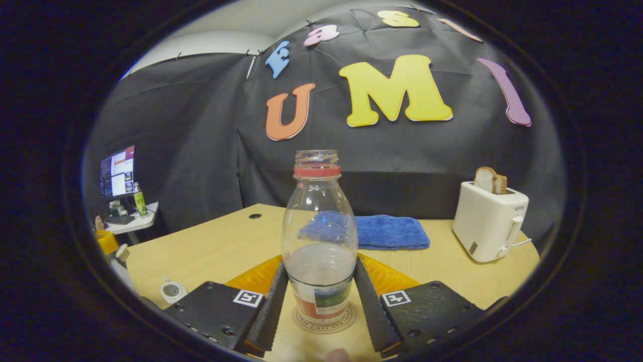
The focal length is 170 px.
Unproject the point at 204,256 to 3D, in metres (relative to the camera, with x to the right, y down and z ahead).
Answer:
(-0.322, 0.220, 0.305)

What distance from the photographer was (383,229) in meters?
0.407

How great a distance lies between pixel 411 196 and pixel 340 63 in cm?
68.2

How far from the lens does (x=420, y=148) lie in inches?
15.80

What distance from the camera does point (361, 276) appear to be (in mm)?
97

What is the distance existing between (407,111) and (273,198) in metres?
0.791

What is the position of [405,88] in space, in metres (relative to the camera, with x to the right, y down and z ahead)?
(0.265, -0.355, 0.382)

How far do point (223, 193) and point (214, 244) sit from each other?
0.751m

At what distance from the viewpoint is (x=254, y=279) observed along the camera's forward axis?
0.085 m

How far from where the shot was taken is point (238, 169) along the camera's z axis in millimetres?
1072

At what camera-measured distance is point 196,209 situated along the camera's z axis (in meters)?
0.893

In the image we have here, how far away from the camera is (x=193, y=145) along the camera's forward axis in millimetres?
856

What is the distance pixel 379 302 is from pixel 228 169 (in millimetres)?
1218

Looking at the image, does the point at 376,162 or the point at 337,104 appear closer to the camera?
the point at 376,162

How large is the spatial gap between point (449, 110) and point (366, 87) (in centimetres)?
30.4

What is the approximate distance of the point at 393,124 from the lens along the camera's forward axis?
0.441 m

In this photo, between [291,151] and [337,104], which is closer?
[337,104]

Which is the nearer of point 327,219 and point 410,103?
point 327,219

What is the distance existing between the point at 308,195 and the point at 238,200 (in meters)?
1.165

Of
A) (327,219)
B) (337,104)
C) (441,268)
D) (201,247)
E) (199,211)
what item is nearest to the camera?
(327,219)

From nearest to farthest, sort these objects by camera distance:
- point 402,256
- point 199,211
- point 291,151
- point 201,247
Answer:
point 402,256
point 201,247
point 291,151
point 199,211

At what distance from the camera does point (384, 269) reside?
0.100 m

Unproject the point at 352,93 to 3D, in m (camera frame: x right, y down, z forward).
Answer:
(0.111, -0.389, 0.506)
